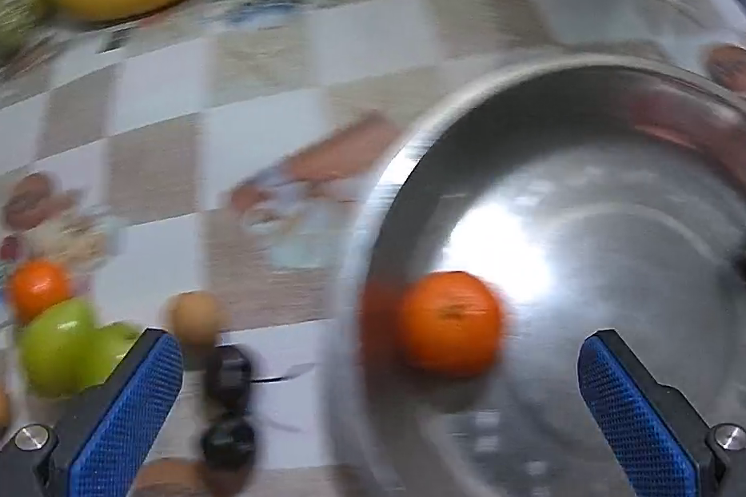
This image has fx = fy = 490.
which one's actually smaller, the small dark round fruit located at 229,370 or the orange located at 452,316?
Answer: The small dark round fruit.
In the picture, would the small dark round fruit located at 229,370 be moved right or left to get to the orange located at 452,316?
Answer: Right.
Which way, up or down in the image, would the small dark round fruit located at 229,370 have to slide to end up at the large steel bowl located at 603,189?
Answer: Up.
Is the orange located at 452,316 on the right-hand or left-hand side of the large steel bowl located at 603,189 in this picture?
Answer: Left.
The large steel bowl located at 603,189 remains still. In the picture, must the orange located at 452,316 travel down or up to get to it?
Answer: Up.
